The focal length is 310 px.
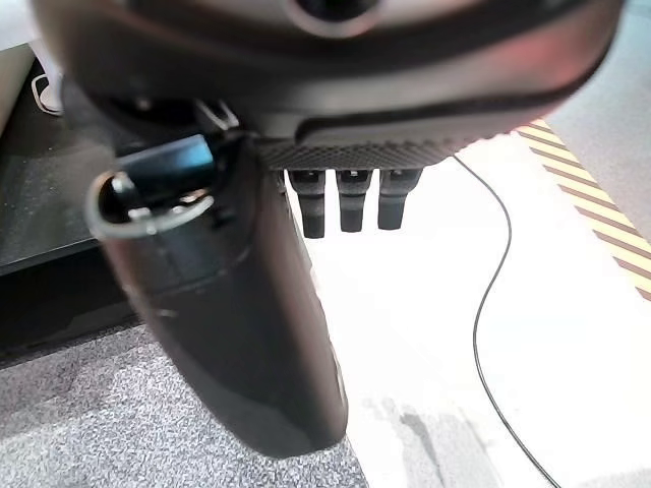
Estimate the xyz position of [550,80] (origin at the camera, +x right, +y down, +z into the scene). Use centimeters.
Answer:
(3.6, -2.7, 4.8)

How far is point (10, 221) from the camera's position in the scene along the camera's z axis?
422 mm

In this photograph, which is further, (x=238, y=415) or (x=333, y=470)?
(x=333, y=470)

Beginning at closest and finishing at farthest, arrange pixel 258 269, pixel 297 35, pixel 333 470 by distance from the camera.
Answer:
1. pixel 297 35
2. pixel 258 269
3. pixel 333 470

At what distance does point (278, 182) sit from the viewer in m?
0.072

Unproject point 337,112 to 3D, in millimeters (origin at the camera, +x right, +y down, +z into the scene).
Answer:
(2, -23, 51)

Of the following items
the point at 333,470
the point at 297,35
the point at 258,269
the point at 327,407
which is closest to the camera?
the point at 297,35

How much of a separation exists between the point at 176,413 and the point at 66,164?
0.418 metres

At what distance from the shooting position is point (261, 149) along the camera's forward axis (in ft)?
0.206

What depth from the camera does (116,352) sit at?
0.479 m

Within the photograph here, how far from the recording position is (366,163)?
78mm

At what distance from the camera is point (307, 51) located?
4.2 centimetres

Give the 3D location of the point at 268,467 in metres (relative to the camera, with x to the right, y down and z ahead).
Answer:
(-0.072, 0.270, 0.383)

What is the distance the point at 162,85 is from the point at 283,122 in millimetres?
19

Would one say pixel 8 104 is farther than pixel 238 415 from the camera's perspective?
Yes

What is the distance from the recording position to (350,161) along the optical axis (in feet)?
0.249

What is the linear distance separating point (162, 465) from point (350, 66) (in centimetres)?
50.8

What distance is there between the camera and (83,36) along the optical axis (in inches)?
1.59

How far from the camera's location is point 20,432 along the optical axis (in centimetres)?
42.7

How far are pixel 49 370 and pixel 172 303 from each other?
0.605 meters

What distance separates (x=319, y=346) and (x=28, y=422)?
23.58 inches

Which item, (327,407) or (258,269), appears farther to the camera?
(327,407)

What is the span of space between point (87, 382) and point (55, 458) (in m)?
0.099
